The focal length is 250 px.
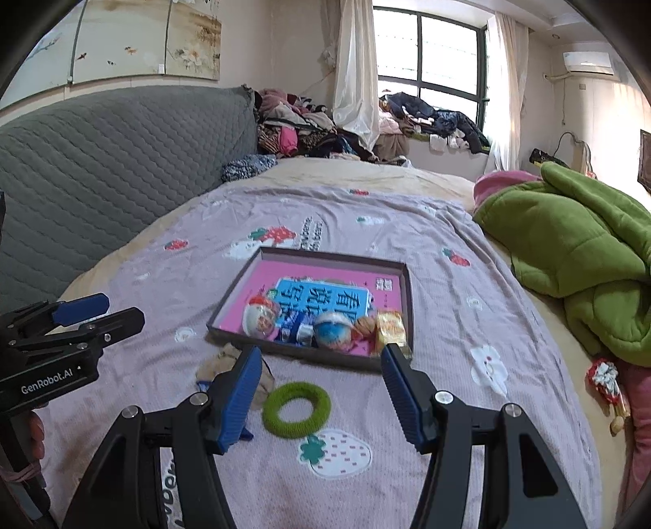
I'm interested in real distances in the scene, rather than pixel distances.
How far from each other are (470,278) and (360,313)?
10.73 inches

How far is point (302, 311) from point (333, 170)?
1.084 m

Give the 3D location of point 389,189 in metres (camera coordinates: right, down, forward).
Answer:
(0.280, -0.402, 0.982)

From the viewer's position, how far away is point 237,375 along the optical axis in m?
0.089

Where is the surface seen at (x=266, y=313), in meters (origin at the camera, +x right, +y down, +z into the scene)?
(-0.080, 0.040, 0.347)

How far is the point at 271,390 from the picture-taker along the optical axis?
0.924 ft

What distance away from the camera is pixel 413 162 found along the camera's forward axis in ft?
7.725

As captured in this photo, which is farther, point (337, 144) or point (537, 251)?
point (337, 144)

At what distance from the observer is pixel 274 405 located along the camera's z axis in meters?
0.257

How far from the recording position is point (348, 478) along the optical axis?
0.648 feet

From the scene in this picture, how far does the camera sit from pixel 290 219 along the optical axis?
0.681 meters

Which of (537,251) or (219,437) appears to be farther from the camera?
(537,251)

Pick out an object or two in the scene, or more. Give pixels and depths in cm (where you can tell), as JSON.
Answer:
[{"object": "grey quilted headboard", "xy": [101, 162]}, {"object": "green fuzzy ring", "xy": [296, 409]}, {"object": "shallow brown box", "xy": [409, 297], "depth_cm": 39.8}]

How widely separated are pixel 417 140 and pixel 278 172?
1.846 metres

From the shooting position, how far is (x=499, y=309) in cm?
39.9

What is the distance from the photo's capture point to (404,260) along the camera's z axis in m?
0.521

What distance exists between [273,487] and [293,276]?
36.4 centimetres

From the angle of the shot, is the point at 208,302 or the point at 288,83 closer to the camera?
the point at 208,302
